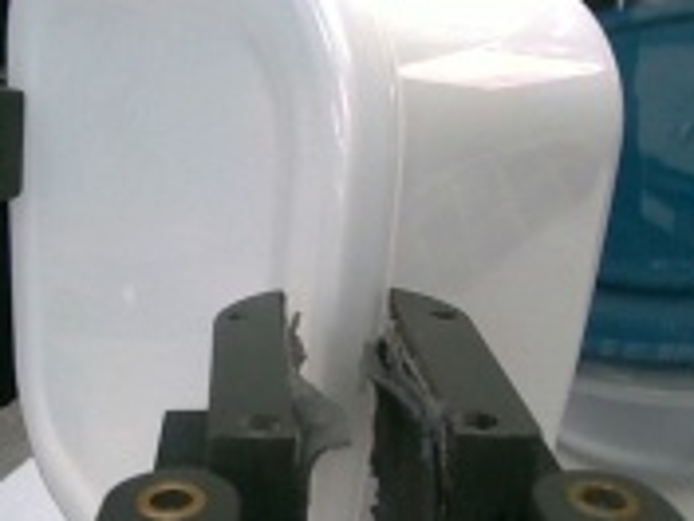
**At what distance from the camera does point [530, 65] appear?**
Roughly 13.6 cm

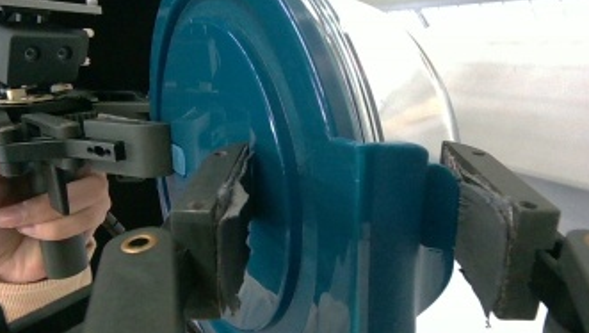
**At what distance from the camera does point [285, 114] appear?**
Roughly 8.7 cm

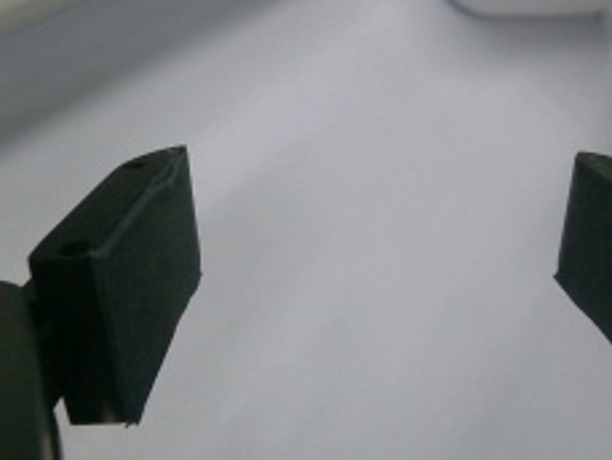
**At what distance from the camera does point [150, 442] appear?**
Roughly 18.0 cm

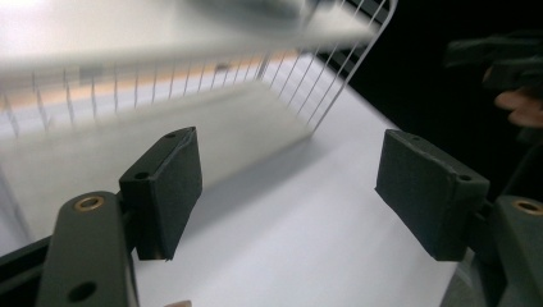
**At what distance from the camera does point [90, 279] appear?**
Roughly 4.9 cm

